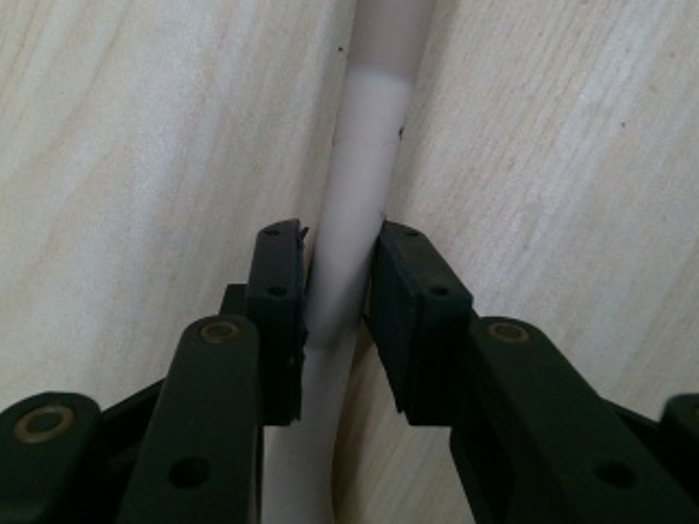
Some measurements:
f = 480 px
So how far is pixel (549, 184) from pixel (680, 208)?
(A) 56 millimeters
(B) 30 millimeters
B
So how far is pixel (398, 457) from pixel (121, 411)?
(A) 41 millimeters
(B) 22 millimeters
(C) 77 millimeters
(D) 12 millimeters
C
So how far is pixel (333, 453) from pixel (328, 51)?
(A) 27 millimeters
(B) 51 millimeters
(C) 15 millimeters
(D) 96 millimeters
D
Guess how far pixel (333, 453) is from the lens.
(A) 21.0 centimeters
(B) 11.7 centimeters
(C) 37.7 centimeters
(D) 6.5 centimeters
B
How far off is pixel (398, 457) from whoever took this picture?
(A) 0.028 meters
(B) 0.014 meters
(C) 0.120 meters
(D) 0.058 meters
C
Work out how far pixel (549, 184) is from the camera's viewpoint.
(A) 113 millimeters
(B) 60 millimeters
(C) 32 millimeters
A
